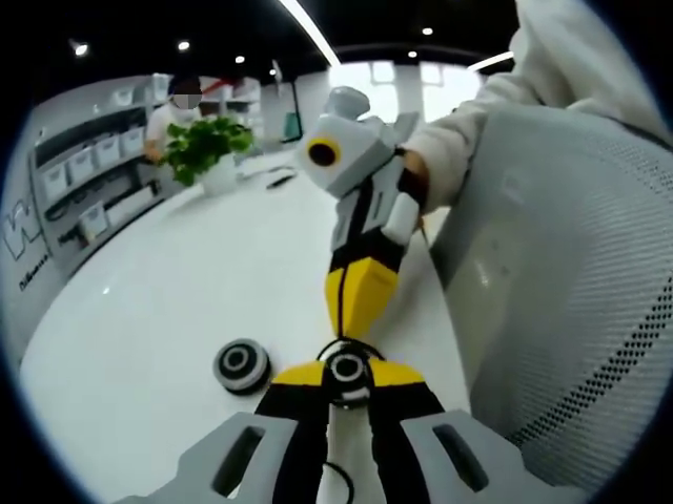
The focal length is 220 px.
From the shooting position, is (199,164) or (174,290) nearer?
(174,290)

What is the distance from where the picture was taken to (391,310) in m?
0.181

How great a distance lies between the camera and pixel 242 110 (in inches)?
124.54

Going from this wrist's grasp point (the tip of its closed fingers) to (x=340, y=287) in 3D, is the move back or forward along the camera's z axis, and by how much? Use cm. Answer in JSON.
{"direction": "forward", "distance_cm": 3.1}

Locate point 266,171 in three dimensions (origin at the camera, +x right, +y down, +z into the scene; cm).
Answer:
(-32.6, -36.5, 86.5)

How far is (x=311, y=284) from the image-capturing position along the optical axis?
0.726 feet

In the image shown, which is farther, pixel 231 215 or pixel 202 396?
pixel 231 215

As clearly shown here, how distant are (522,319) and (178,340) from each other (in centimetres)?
29.7

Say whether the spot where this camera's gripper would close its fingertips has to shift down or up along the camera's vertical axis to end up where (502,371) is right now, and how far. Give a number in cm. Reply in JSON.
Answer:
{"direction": "down", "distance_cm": 2.5}

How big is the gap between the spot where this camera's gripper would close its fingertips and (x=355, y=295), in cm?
3.8

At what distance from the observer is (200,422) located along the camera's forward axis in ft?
0.330

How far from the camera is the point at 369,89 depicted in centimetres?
391.8

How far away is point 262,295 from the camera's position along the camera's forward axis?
0.702ft

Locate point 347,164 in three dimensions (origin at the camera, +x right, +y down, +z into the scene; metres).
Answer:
(0.003, -0.073, 0.165)

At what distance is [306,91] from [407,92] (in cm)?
229.1

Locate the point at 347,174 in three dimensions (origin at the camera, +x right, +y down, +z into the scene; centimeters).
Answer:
(0.4, -6.8, 17.5)

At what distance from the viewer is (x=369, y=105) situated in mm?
151

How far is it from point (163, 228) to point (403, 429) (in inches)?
27.76

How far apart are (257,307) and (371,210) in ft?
0.454

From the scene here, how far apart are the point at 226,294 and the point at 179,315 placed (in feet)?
0.214

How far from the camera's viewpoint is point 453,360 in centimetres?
13.1

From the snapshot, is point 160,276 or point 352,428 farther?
point 160,276

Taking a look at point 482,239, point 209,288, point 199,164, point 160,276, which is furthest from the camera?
point 199,164

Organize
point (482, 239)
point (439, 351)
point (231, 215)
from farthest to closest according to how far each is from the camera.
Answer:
point (231, 215) → point (482, 239) → point (439, 351)

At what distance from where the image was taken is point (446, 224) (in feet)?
0.789

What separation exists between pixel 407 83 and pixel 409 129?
4.543 metres

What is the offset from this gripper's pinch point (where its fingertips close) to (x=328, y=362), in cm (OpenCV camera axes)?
(-1.2, 0.4, 0.7)
